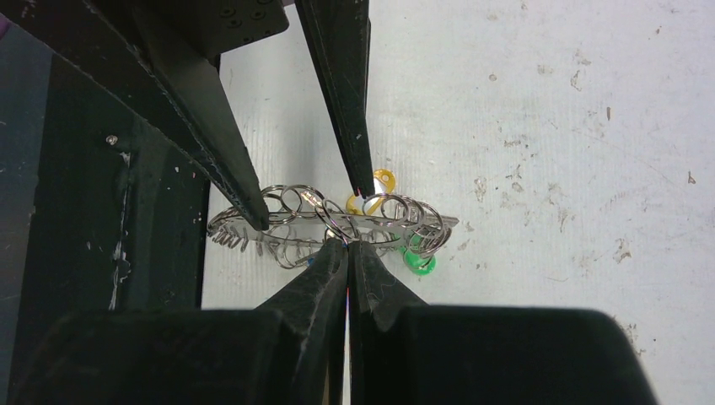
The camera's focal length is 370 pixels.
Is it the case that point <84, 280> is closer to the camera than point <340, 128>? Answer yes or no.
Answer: no
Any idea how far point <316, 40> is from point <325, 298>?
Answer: 0.073 meters
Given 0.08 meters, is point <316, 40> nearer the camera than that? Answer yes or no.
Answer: no
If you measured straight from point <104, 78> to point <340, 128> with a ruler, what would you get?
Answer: 0.070 meters
